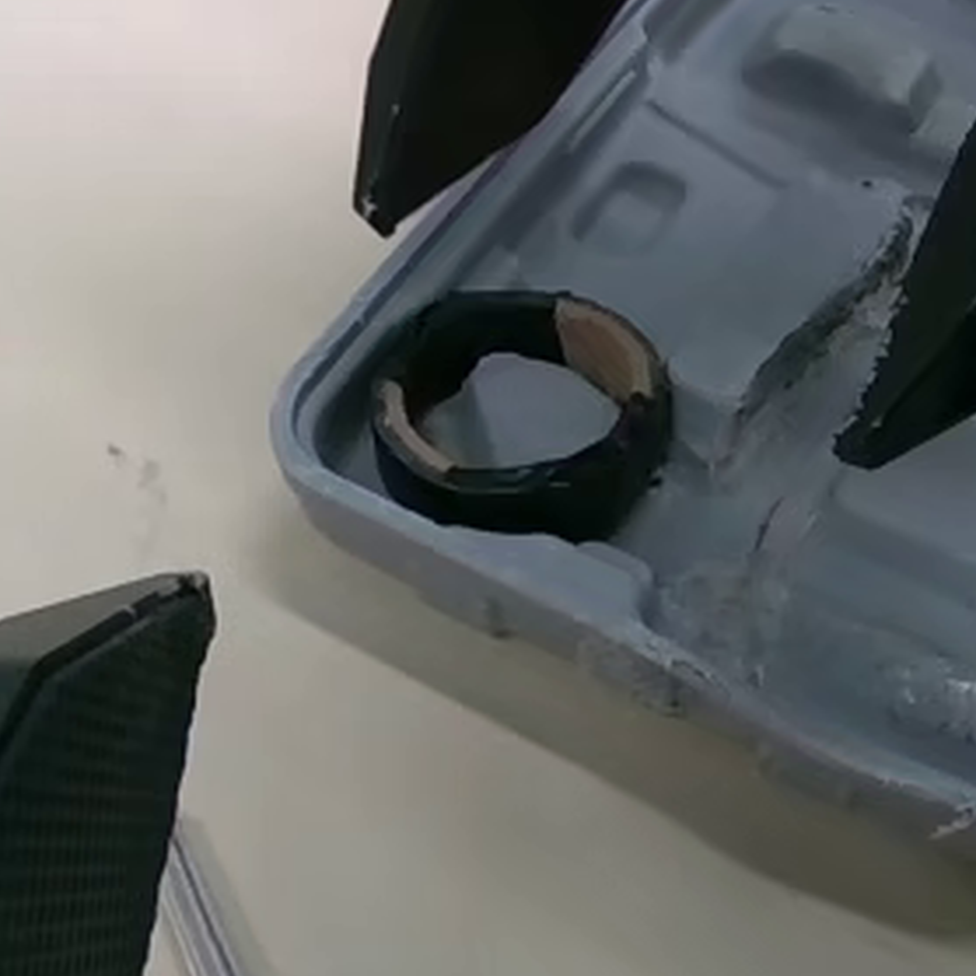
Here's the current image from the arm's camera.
Looking at the black tape roll, how wide is it?
Answer:
Side to side, the width of the black tape roll is about 4.3 cm.
How much distance separates the camera from the black tape roll?
Answer:
The distance from the camera to the black tape roll is 18.8 cm.
